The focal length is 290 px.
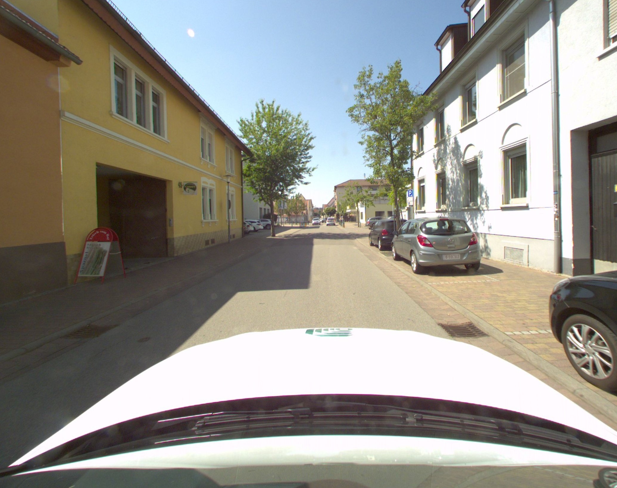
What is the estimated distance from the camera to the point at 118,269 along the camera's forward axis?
27.7 ft

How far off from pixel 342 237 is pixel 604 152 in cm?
1691

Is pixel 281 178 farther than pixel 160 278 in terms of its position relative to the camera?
Yes

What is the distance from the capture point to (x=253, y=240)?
879 inches

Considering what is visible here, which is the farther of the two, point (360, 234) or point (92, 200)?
point (360, 234)

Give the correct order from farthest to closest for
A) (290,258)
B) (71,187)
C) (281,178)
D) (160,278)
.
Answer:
(281,178) → (290,258) → (160,278) → (71,187)

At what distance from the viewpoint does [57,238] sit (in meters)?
7.17

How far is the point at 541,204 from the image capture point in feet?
23.7

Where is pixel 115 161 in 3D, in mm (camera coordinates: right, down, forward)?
(-5965, -2568, 9173)

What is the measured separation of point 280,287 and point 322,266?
286cm

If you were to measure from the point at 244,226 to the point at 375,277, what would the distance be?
18542 millimetres

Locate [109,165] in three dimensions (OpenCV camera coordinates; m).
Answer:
(-5.95, -2.35, 8.85)

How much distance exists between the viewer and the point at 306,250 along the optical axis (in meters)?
14.6

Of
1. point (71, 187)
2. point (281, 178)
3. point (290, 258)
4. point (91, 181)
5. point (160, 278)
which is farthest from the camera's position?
point (281, 178)

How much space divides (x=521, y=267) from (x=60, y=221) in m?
11.7

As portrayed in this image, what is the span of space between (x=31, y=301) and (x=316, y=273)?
6.40 m

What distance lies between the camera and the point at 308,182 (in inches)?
1071

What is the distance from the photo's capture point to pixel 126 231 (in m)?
12.9

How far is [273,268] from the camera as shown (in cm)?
1015

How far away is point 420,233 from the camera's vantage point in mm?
7332

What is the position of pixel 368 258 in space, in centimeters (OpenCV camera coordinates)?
(240, 55, 1129)

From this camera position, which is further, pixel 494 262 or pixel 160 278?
pixel 160 278

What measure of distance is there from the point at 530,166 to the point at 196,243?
14.3 meters
